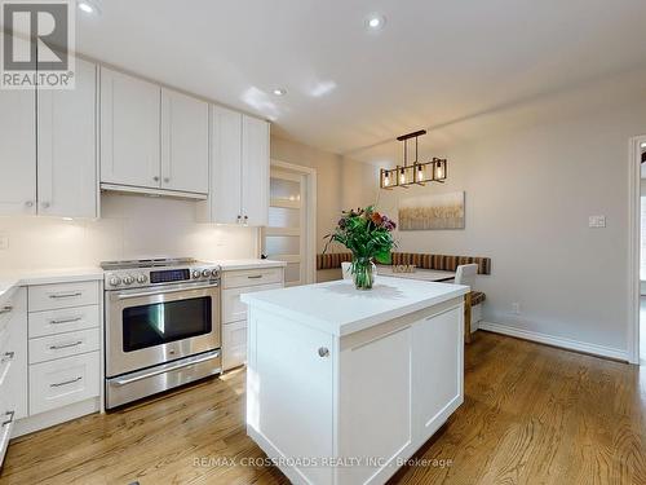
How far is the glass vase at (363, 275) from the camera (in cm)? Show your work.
Endpoints: (362, 257), (362, 290)
Physical span ≈ 18.7 cm
Span in the image = 290 − 257 = 33 px
Focal length ≈ 300 px
Distance from the camera = focal length × physical span ÷ span in the image = 300 × 18.7 ÷ 33 = 170.0 cm
